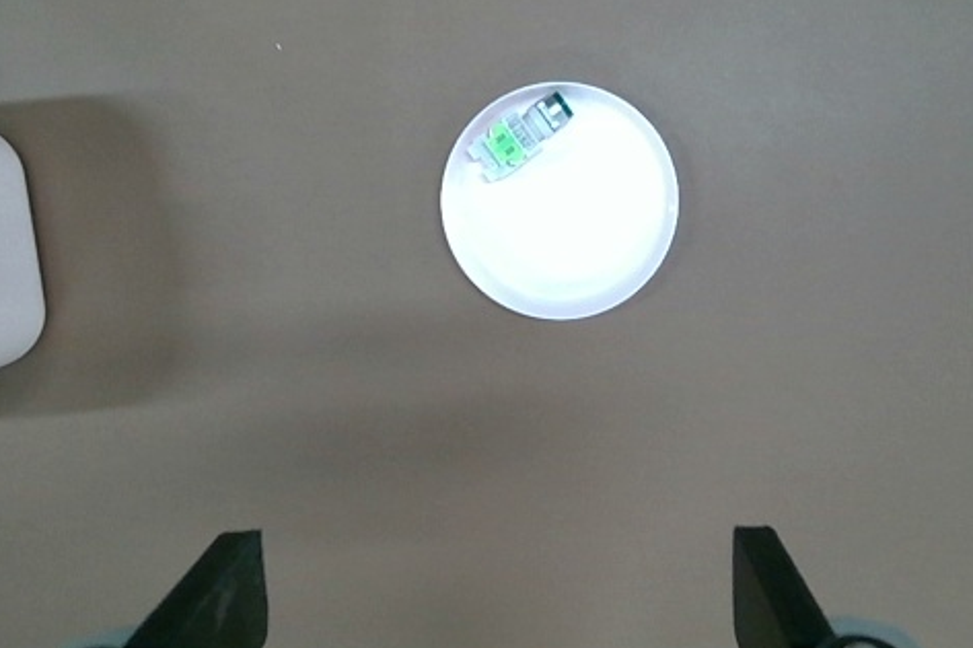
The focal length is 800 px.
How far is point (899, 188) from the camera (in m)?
0.62
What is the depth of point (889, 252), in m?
0.63
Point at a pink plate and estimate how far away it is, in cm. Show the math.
Location: (599, 262)
Edge pixels: (475, 117), (642, 284)
Size in pixels = √((642 - 475)² + (284 - 117)²) = 236 px
Real size ≈ 18.3 cm
Distance from the camera = focal length × real size / size in pixels = 800 × 18.3 / 236 = 62.0 cm
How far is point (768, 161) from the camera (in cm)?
62.5
